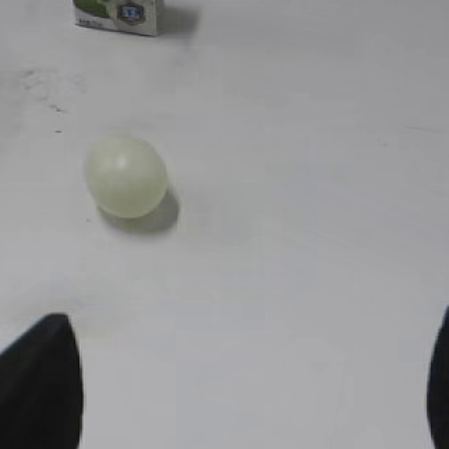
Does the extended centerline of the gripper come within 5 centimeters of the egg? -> nope
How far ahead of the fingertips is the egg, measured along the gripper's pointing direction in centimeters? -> 25.8 centimeters
